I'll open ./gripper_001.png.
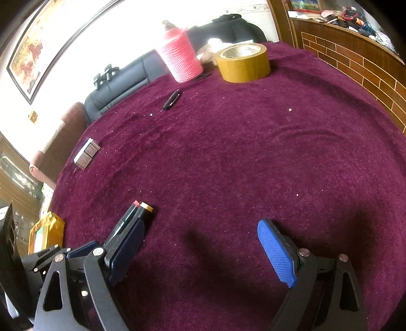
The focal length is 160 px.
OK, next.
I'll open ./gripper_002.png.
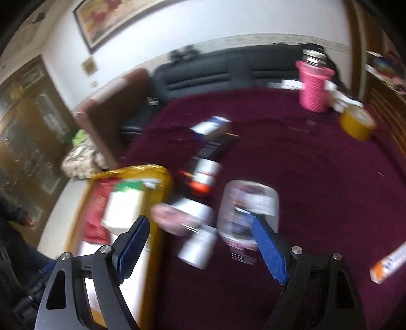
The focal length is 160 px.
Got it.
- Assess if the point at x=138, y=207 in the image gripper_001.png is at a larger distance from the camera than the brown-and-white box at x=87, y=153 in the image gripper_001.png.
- Nope
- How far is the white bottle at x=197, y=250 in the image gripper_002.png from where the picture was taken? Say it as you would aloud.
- Twenty-two centimetres
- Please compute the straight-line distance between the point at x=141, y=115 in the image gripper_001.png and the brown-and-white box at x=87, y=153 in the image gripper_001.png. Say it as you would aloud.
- Seventeen centimetres
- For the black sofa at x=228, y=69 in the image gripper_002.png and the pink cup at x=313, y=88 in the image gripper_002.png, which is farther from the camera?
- The black sofa
